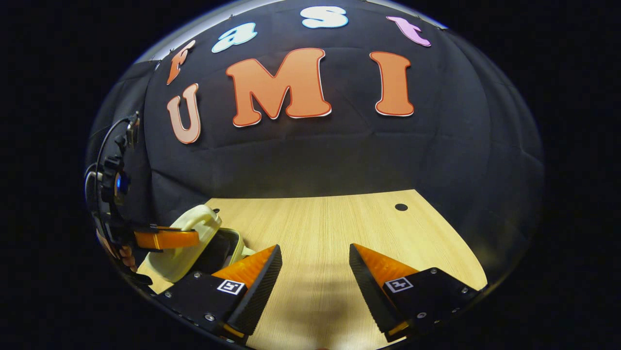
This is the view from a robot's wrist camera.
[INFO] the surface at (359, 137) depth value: 51.5 centimeters
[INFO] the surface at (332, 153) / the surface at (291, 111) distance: 22.5 centimeters
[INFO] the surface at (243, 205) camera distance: 66.7 centimeters
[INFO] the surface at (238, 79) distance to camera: 40.0 centimeters
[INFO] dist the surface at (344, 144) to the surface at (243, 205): 52.7 centimeters
